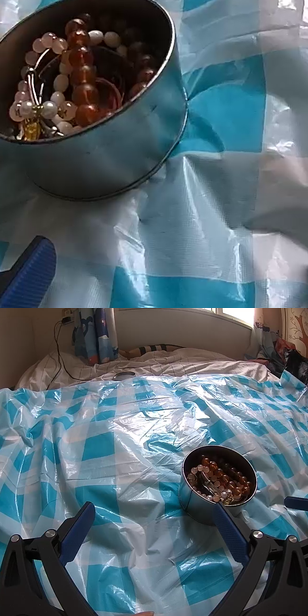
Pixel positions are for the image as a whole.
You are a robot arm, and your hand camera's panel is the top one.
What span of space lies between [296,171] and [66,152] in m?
0.089

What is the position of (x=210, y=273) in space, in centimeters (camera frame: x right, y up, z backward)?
(2.0, -4.4, -11.2)

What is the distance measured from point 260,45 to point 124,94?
0.233ft

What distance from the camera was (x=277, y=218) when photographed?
0.117 metres

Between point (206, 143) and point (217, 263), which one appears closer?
point (217, 263)

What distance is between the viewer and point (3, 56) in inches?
5.88

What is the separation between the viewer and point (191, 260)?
11.6cm

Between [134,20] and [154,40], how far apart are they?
0.018m

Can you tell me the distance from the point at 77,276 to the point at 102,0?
0.438 ft

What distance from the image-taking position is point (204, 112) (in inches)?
5.84

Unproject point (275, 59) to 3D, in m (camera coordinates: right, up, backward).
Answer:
(0.057, 0.045, -0.140)

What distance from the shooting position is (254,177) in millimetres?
126

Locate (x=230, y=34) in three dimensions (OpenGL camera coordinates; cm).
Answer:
(4.0, 6.4, -16.0)

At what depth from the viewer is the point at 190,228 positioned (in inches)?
4.85

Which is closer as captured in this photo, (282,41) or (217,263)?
(217,263)

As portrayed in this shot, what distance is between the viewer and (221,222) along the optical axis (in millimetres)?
124

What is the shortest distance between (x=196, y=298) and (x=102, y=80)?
10.2 cm

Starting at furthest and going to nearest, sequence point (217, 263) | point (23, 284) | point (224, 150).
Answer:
point (224, 150)
point (217, 263)
point (23, 284)

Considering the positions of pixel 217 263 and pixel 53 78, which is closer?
pixel 217 263

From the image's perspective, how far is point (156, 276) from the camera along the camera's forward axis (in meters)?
0.114

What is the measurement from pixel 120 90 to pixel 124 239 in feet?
0.216

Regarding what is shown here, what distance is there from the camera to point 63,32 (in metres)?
0.161

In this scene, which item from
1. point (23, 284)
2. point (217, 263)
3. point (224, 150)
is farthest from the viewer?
point (224, 150)
